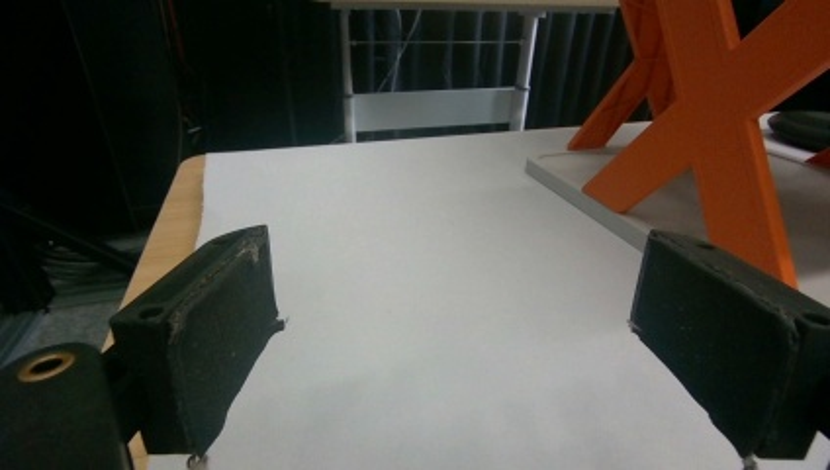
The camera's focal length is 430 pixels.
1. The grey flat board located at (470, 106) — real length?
Approximately 66.5 cm.
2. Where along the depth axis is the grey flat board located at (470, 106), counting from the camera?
Maybe 179.8 cm.
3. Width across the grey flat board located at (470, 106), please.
13.4 cm or so.
